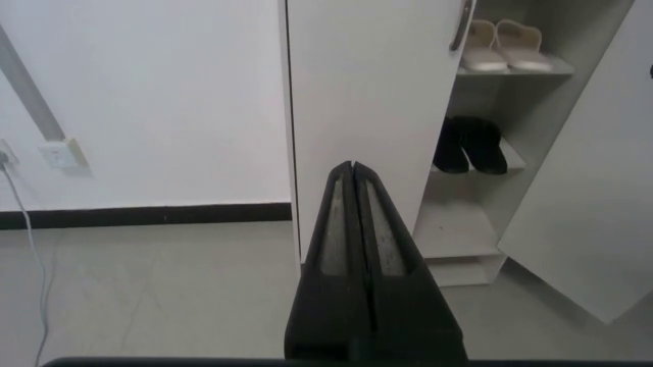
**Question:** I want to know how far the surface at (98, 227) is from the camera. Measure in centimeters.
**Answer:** approximately 88.9 cm

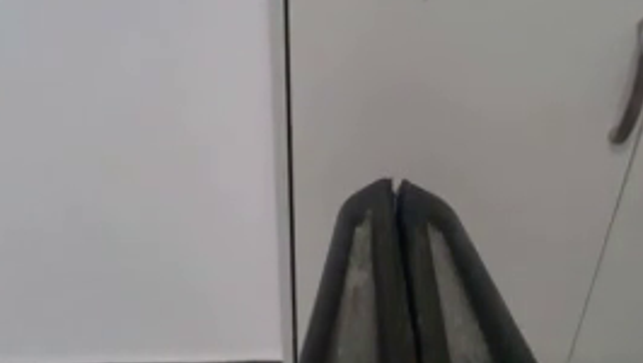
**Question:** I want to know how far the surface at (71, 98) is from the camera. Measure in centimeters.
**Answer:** approximately 73.9 cm

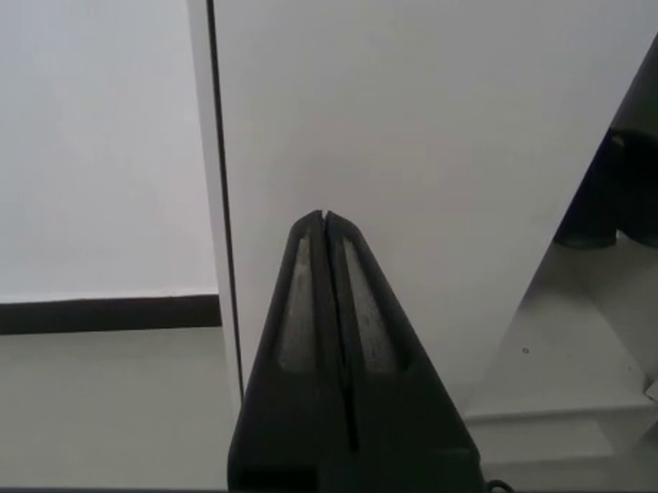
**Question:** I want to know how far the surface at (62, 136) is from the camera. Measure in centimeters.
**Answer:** approximately 47.1 cm

